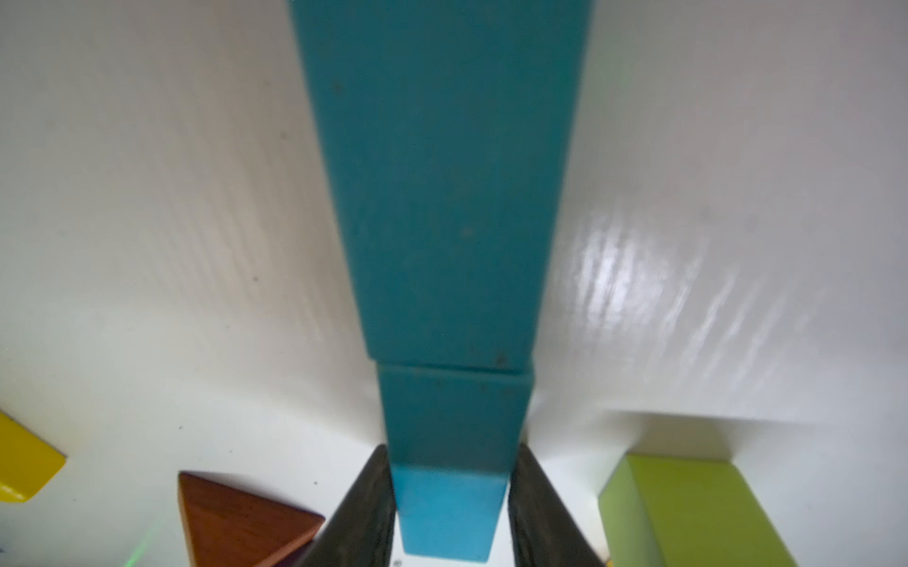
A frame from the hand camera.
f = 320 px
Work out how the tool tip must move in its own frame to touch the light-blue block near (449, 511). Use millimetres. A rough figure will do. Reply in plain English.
Head 1 millimetre left, 6 millimetres down and 10 millimetres back.
